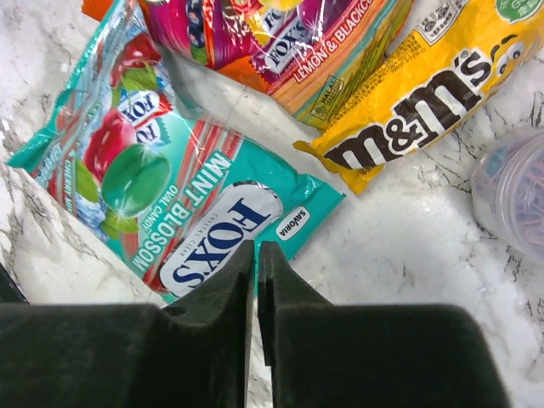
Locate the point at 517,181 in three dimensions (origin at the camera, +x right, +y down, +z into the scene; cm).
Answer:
(9.5, -0.9, 12.9)

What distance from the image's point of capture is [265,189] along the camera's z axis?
0.547 ft

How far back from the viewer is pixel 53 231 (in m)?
0.249

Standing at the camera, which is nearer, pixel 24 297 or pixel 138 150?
pixel 138 150

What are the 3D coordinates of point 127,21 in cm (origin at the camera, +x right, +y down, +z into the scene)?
(-7.6, -9.6, 17.2)

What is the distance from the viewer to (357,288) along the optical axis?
204 millimetres

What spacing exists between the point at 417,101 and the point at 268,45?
0.248ft

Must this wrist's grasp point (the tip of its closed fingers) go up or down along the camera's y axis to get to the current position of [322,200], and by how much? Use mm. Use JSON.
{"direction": "up", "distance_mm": 21}

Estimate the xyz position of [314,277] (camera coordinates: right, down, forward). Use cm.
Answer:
(2.5, 4.5, 20.9)

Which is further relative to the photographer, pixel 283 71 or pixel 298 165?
pixel 298 165

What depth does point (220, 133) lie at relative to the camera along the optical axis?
0.536ft

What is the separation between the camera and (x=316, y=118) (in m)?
0.171

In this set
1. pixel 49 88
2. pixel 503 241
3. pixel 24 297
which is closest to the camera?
pixel 503 241

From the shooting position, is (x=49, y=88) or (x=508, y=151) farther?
(x=49, y=88)

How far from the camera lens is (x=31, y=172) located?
8.40 inches

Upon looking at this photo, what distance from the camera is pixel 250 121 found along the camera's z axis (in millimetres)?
201

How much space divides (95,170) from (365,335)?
18.4cm

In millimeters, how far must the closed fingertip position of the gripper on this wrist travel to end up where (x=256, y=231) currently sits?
32

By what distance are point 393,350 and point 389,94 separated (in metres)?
0.141

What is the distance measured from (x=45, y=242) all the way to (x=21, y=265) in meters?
0.034

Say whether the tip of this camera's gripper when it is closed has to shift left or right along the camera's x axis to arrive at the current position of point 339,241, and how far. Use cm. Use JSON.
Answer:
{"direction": "right", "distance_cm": 4.6}

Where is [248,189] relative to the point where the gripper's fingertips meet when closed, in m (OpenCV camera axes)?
(-0.006, -0.026, 0.018)

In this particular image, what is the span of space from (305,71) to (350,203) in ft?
0.256

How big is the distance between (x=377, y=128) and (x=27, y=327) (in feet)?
0.485

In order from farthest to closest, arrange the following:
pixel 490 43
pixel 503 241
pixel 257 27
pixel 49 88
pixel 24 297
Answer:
1. pixel 24 297
2. pixel 49 88
3. pixel 503 241
4. pixel 257 27
5. pixel 490 43

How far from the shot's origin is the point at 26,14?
0.224 metres

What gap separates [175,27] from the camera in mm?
179
